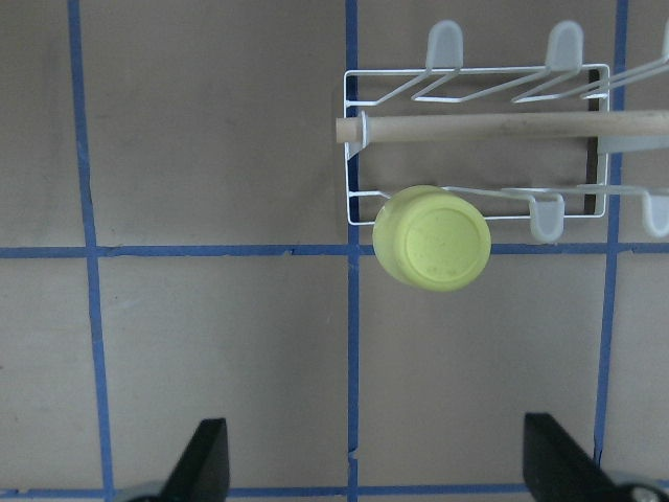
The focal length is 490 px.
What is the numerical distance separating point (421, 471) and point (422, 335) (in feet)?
0.45

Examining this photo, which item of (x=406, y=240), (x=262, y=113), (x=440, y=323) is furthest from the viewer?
(x=440, y=323)

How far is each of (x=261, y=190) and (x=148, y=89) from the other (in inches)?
5.10

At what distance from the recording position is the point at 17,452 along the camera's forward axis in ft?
1.53

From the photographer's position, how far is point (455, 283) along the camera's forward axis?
0.930ft

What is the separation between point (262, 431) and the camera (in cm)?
46.6

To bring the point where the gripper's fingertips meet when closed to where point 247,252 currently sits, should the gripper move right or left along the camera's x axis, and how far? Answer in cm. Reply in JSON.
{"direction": "left", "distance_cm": 9.3}

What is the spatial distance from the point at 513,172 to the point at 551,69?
0.17 meters

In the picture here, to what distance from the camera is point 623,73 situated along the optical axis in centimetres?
42.0

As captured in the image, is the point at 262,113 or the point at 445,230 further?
the point at 262,113

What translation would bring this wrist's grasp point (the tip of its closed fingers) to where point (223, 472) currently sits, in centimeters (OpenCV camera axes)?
(-4.4, 0.5, -2.1)

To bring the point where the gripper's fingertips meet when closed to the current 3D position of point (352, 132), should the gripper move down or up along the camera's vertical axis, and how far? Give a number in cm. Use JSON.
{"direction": "up", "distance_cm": 12.0}

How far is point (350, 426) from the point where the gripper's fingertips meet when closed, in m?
0.33

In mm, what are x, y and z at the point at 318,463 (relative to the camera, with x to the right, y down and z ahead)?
(-18, 206, 471)

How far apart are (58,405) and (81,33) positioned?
33.8cm

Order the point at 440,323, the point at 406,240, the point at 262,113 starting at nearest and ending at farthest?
the point at 406,240
the point at 262,113
the point at 440,323

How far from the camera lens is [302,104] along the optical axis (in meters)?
0.42

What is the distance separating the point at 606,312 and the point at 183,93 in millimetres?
431

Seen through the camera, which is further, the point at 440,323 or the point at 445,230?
the point at 440,323

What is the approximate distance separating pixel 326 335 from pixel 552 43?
11.68 inches

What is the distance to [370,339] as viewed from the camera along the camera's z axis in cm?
45.4

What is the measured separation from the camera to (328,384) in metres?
0.46

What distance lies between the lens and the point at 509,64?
42.0cm

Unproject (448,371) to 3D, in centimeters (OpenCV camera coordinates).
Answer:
(10.6, 11.4, 45.9)

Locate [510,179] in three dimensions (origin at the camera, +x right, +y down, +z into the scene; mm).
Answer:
(155, -64, 433)

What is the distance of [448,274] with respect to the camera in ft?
0.92
